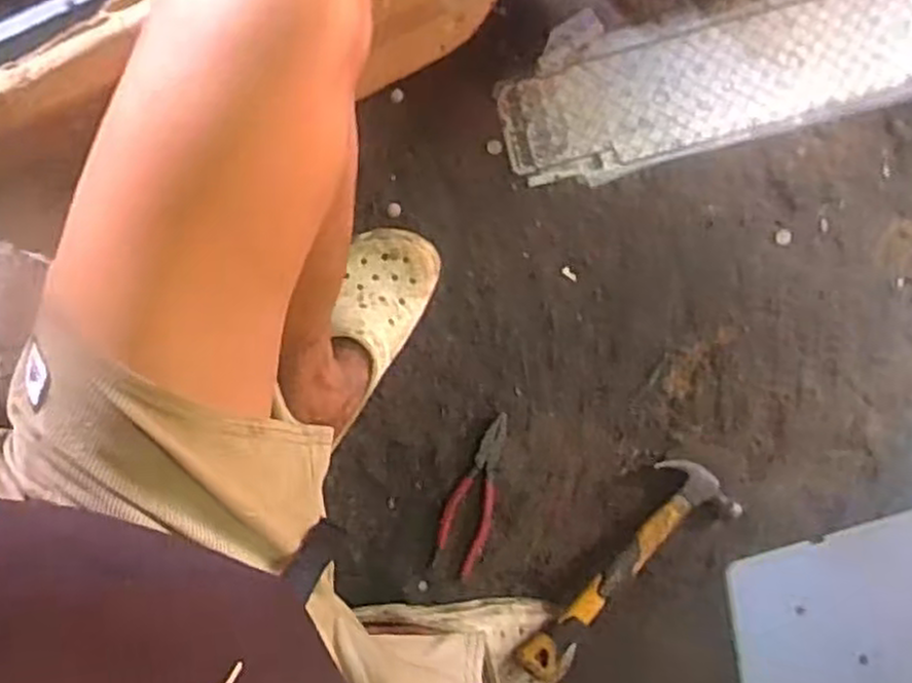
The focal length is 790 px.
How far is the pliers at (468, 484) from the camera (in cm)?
82.9
